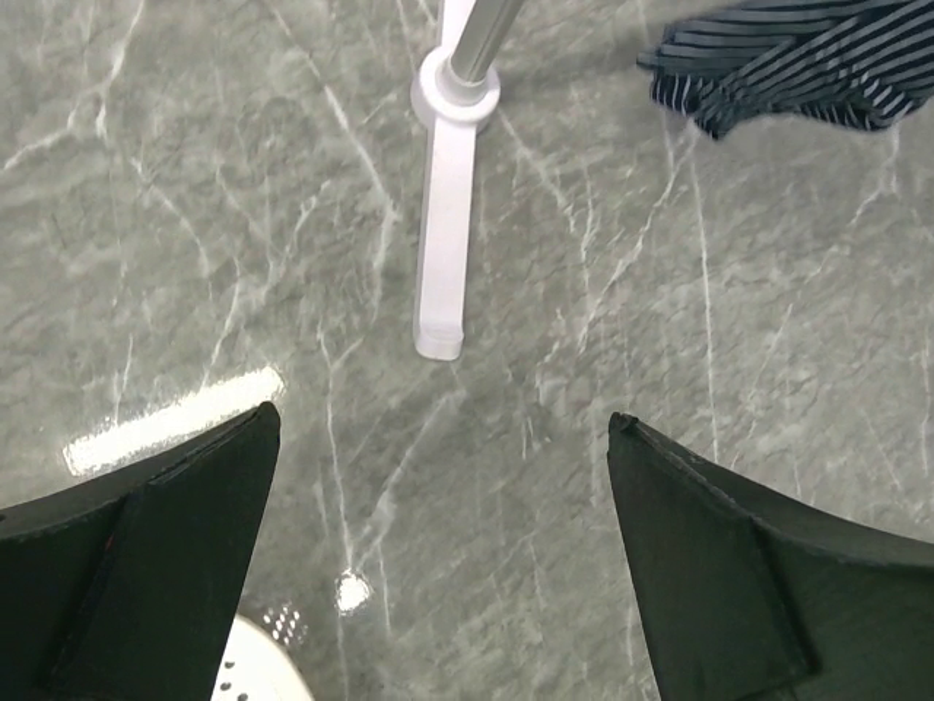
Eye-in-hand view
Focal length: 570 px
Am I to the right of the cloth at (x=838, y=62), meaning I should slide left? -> no
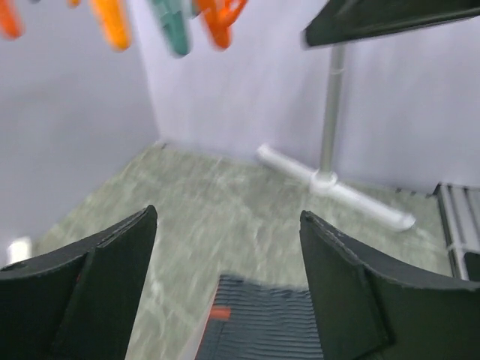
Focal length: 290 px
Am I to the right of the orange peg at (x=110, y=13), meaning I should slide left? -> yes
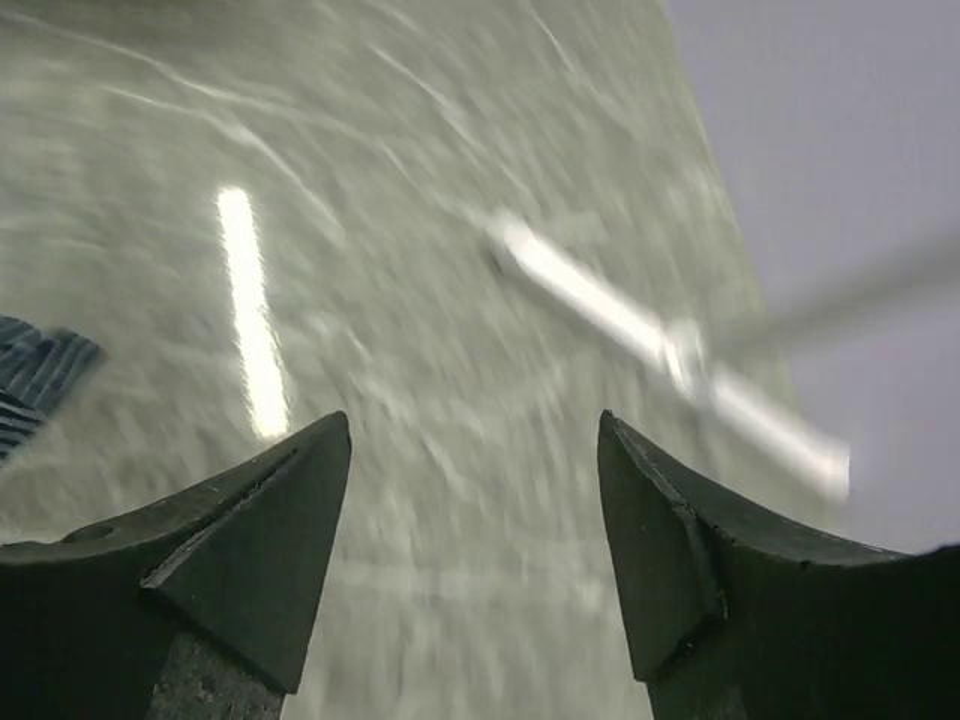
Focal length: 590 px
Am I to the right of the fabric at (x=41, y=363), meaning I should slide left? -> yes
